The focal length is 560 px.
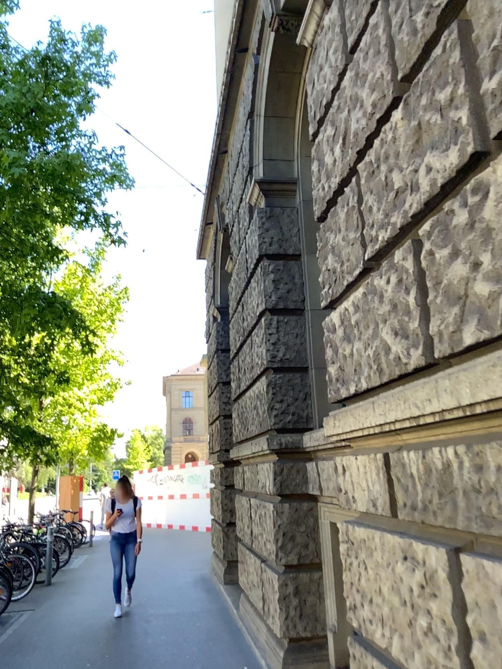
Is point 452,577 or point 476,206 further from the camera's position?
point 452,577

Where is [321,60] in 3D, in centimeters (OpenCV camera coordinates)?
(37, -145, 296)

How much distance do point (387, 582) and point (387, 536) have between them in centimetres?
18

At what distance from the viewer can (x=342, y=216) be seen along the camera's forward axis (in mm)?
2631

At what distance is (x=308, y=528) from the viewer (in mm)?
4363

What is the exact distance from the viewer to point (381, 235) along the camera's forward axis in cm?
218

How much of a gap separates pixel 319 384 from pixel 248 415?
0.73 meters

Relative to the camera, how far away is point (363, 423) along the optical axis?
2.35 m

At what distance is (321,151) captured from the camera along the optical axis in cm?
297

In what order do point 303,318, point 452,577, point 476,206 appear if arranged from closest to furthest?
point 476,206 → point 452,577 → point 303,318

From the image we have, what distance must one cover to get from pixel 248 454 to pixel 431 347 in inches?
128

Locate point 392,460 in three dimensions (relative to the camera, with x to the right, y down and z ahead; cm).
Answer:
(53, 48, 209)

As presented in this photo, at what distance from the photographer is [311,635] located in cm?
424

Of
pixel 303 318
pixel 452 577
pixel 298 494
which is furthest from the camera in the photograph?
pixel 303 318

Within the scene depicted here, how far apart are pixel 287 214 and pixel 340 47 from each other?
2373mm

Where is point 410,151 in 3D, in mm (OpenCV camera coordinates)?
(548, -627, 1926)

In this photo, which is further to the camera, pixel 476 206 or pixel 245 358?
pixel 245 358

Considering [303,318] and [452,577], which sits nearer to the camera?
[452,577]

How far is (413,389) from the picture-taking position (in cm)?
188

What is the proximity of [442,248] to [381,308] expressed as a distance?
0.51m

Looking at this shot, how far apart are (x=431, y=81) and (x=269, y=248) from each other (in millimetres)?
3126

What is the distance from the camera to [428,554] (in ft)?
5.90

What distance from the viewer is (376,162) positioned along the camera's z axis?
2.21m
